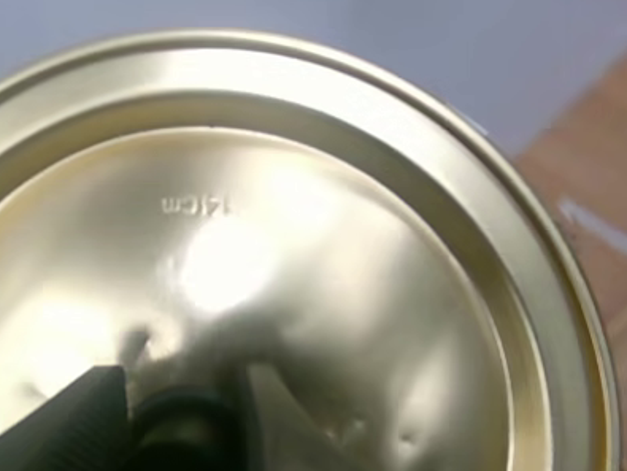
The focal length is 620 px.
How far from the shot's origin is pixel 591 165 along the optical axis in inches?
19.92

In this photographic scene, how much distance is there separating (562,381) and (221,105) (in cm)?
9.8

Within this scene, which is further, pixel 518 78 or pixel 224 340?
pixel 518 78

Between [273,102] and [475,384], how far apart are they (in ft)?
0.260

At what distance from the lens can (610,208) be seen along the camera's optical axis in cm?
48.4

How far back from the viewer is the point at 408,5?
341mm

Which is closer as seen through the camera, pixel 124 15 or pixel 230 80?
pixel 230 80

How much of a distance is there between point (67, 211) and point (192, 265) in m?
0.032

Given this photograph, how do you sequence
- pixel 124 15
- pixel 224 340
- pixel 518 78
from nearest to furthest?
pixel 224 340
pixel 124 15
pixel 518 78

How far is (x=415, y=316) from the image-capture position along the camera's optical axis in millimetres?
144

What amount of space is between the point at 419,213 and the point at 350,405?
0.153 ft

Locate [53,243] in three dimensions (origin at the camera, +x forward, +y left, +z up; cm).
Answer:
(13.8, 6.0, -0.2)

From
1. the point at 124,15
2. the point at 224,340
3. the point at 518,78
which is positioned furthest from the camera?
the point at 518,78

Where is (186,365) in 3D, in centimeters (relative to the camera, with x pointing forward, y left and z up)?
(13.6, 2.9, -2.9)

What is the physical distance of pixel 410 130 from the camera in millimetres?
141

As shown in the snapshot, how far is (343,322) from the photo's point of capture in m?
0.141

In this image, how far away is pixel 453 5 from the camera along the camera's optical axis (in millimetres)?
366

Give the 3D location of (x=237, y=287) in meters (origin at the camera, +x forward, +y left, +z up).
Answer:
(0.139, 0.017, -0.012)

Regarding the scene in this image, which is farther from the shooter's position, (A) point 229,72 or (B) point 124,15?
(B) point 124,15

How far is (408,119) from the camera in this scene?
14.1cm

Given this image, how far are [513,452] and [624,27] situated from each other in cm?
47.8

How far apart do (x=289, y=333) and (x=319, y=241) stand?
0.022 m

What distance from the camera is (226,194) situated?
141 mm
